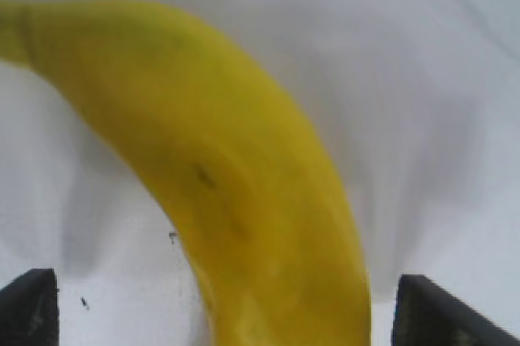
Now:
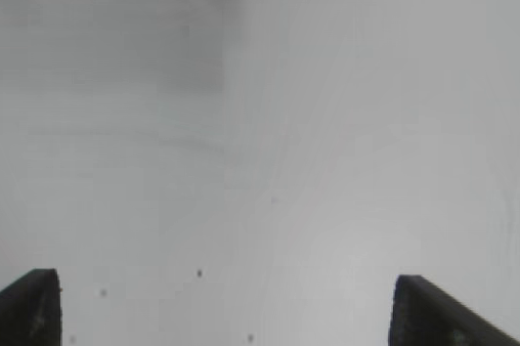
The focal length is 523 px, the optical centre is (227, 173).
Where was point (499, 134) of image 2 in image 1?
out of view
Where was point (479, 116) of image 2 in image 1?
out of view
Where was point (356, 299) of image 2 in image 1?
out of view
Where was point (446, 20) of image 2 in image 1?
out of view
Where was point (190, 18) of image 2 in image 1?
out of view
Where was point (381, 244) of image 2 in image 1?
out of view
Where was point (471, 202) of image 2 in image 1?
out of view
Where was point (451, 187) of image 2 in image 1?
out of view
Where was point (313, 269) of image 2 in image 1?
out of view
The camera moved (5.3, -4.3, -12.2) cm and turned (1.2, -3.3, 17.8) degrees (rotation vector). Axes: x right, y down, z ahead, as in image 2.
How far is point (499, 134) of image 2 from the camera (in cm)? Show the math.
Same point in image 1: out of view, so can't triangulate
Depth ≈ 24.9 cm
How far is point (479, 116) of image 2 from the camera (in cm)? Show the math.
Same point in image 1: out of view, so can't triangulate
Depth ≈ 24.7 cm
